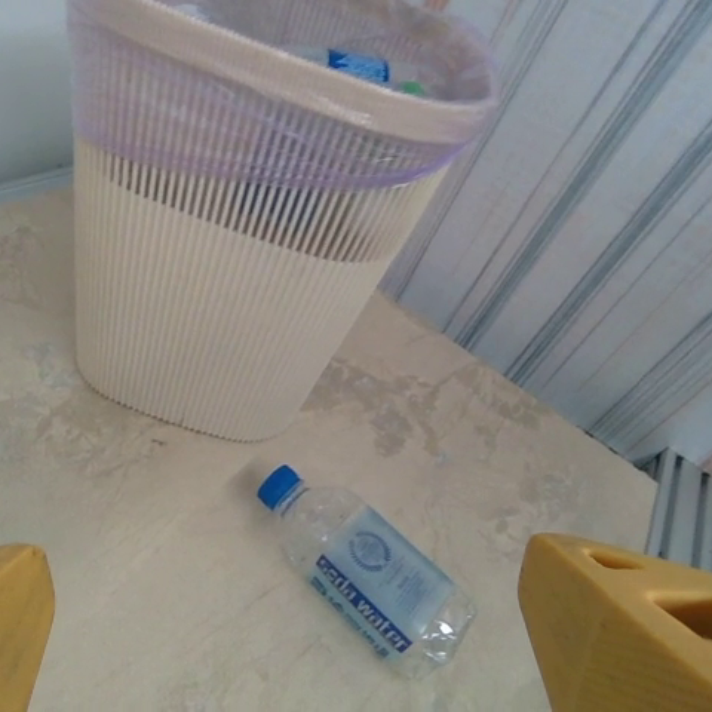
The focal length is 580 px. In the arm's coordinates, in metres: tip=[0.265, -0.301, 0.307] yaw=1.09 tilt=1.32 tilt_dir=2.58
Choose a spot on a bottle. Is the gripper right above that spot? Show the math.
Bottle: at (405, 607)
Where the gripper would land: below the image
Gap right in the image: about 0.153 m
Gap up in the image: about 0.119 m
Image right, in the arm's axes = (cos(yaw), sin(yaw)) = (cos(1.09), sin(1.09)) = (0.462, 0.887)
Image up, in the arm's axes = (-sin(yaw), cos(yaw)) = (-0.887, 0.462)
Move = gap right * image right + gap up * image up = 0.153 * (0.462, 0.887) + 0.119 * (-0.887, 0.462) = (-0.035, 0.191) m
Goal = tip + move = (0.265, -0.301) + (-0.035, 0.191) = (0.230, -0.110) m
Distance to move = sqrt((-0.035)^2 + 0.191^2) = 0.194 m
Lined up (within 0.02 m)? 0.194 >= 0.02, so no
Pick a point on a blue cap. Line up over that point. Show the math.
Blue cap: at (284, 481)
Where the gripper would land: below the image
Gap right in the image: about 0.077 m
Gap up in the image: about 0.205 m
Image right, in the arm's axes = (cos(yaw), sin(yaw)) = (cos(1.09), sin(1.09)) = (0.462, 0.887)
Image up, in the arm's axes = (-sin(yaw), cos(yaw)) = (-0.887, 0.462)
Move = gap right * image right + gap up * image up = 0.077 * (0.462, 0.887) + 0.205 * (-0.887, 0.462) = (-0.146, 0.163) m
Goal = tip + move = (0.265, -0.301) + (-0.146, 0.163) = (0.119, -0.138) m
Distance to move = sqrt((-0.146)^2 + 0.163^2) = 0.219 m
Lined up before moving (within 0.02 m)? 0.219 >= 0.02, so no
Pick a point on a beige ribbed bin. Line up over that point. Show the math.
Beige ribbed bin: at (241, 226)
Where the gripper would land: below the image
Gap right in the image: about 0.000 m
Gap up in the image: about 0.245 m
Image right, in the arm's axes = (cos(yaw), sin(yaw)) = (cos(1.09), sin(1.09)) = (0.462, 0.887)
Image up, in the arm's axes = (-sin(yaw), cos(yaw)) = (-0.887, 0.462)
Move = gap right * image right + gap up * image up = 0.000 * (0.462, 0.887) + 0.245 * (-0.887, 0.462) = (-0.217, 0.113) m
Goal = tip + move = (0.265, -0.301) + (-0.217, 0.113) = (0.048, -0.188) m
Distance to move = sqrt((-0.217)^2 + 0.113^2) = 0.245 m
Lined up before moving (within 0.02 m)? 0.245 >= 0.02, so no
